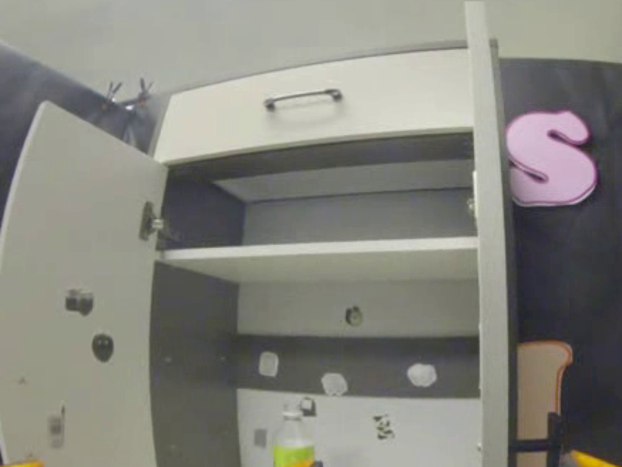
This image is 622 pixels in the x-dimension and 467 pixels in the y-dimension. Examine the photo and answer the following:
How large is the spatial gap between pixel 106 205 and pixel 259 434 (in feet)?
1.78

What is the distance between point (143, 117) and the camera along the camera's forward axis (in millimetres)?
1211

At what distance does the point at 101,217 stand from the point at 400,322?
525mm

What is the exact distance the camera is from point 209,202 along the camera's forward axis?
0.81 meters

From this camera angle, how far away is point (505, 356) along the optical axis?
0.22m

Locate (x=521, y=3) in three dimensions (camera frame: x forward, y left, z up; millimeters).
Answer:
(1778, -911, 1303)

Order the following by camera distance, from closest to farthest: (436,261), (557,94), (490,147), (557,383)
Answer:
(490,147), (436,261), (557,383), (557,94)

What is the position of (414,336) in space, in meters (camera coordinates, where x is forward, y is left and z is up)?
(0.757, -0.177, -0.204)

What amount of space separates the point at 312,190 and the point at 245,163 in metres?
0.18

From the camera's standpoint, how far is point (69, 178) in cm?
50.5

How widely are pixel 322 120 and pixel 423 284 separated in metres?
0.37

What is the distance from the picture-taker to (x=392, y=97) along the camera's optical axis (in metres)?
0.59

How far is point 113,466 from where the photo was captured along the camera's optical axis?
19.15 inches

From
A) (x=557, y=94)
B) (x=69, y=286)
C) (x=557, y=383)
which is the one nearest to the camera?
(x=69, y=286)

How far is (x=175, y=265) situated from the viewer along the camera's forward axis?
0.71 meters

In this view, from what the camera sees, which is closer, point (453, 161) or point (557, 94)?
point (453, 161)

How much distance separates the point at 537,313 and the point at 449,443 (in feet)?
1.05

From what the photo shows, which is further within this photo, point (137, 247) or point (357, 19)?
point (357, 19)

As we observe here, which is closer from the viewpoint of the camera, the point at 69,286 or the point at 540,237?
the point at 69,286

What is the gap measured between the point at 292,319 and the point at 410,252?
1.154 feet

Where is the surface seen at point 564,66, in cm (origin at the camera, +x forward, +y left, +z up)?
(87.5, -55.3, 46.3)

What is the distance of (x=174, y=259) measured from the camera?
2.202ft

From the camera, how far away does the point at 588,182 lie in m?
0.78
